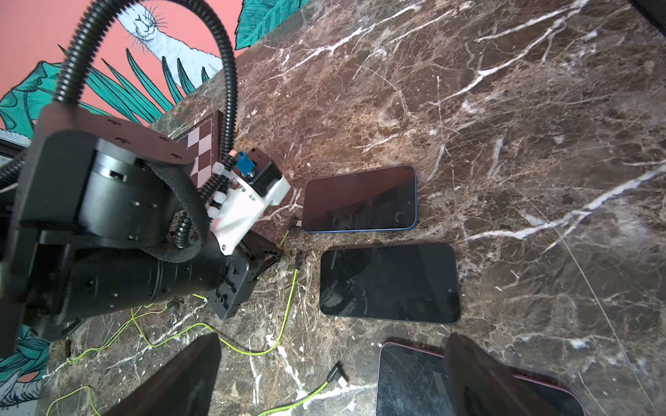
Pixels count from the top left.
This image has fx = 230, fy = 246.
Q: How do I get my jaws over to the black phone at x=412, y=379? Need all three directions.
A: 3.0 inches right, then 5.4 inches down, then 2.7 inches forward
